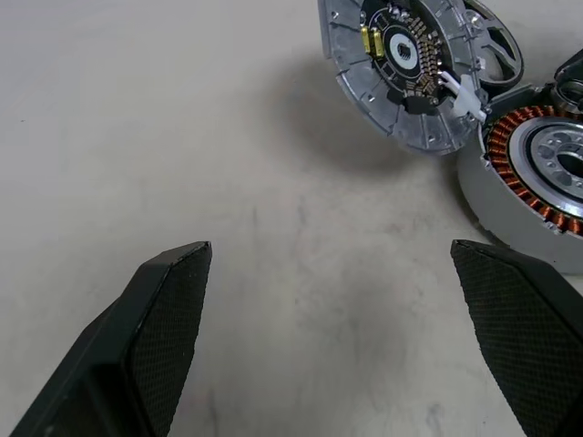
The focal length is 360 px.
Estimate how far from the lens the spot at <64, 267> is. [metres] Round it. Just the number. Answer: 0.14
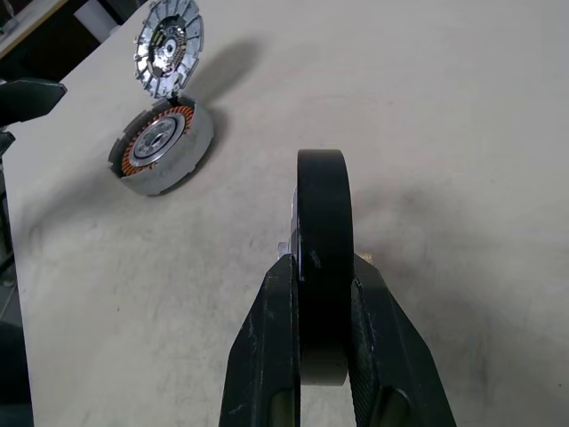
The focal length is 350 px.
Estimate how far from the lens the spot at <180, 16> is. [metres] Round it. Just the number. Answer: 0.29
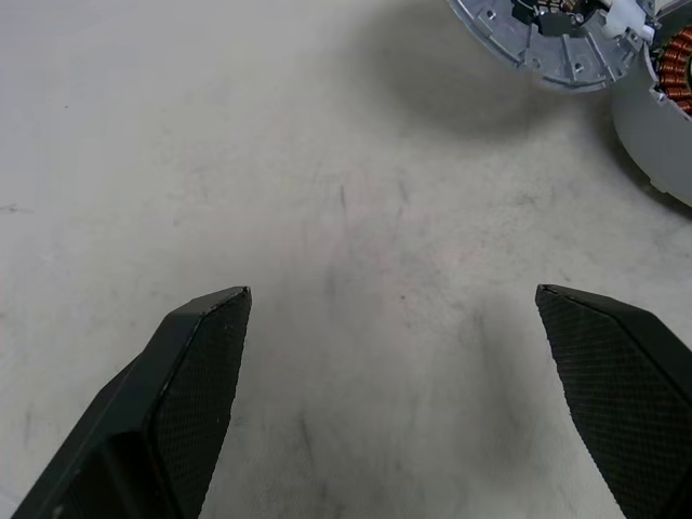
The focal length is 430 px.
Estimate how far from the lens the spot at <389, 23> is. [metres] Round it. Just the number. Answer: 0.19
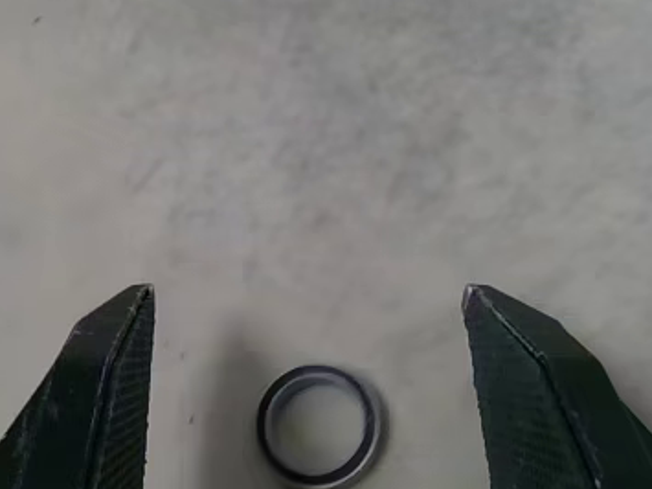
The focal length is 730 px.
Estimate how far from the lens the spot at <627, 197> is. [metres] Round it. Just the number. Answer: 0.12
